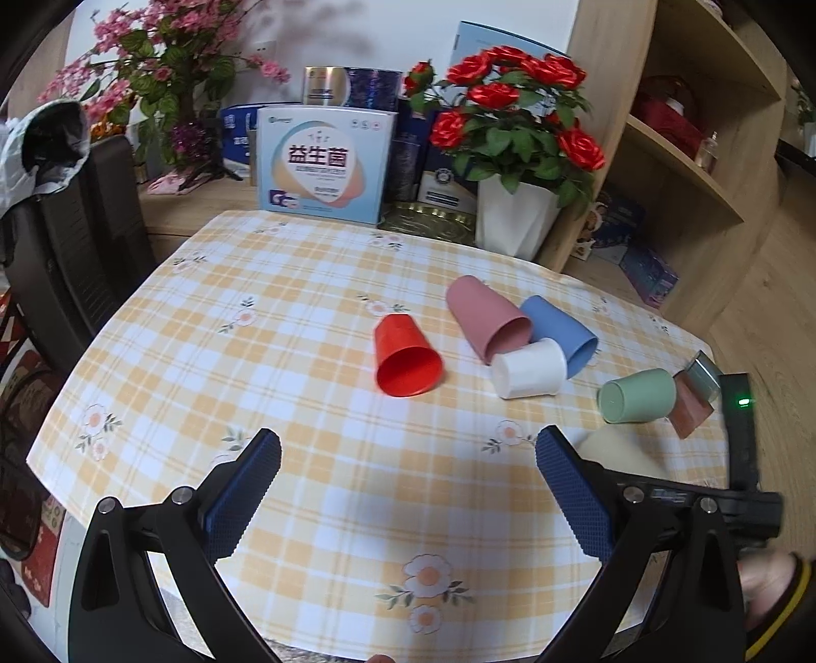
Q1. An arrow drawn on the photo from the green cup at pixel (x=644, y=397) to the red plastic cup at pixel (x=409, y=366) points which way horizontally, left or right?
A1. left

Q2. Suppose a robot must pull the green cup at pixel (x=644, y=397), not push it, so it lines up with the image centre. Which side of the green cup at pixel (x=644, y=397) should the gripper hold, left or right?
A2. left

